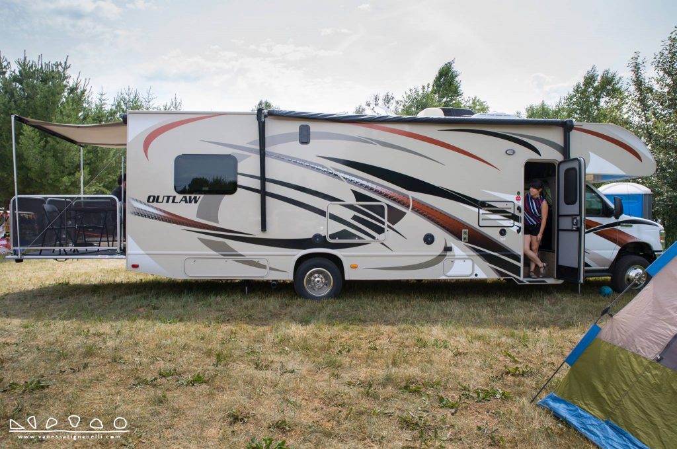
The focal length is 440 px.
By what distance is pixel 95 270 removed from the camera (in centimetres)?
928

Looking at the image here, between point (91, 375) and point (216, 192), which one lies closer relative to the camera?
point (91, 375)

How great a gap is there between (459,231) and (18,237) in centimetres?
651

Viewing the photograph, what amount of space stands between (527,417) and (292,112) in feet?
15.8

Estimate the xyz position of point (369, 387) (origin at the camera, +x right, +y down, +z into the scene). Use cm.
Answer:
(25, 132, 353)

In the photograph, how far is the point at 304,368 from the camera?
12.9ft

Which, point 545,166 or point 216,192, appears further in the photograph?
point 545,166

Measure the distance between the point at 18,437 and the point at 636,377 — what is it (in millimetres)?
3976

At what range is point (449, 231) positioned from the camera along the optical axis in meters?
6.49

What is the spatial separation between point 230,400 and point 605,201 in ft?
21.7

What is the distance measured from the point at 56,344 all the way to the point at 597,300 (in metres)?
7.19

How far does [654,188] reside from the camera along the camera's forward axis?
611 inches

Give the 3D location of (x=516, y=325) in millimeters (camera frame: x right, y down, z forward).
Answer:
(2192, 1241, 5383)

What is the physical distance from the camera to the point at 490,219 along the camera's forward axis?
6.55m

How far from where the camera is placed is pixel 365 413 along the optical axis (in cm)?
315

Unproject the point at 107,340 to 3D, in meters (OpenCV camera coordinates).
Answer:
(-2.44, 1.23, 4.61)

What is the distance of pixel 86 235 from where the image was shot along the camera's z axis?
659 centimetres

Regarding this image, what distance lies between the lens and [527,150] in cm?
662

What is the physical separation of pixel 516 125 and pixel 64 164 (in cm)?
1500

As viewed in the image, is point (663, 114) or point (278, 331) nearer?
point (278, 331)

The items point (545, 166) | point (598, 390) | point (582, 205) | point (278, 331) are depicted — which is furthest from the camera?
point (545, 166)

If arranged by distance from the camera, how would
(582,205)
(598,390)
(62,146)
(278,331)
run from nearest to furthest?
(598,390), (278,331), (582,205), (62,146)

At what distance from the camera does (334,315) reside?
5.75 metres
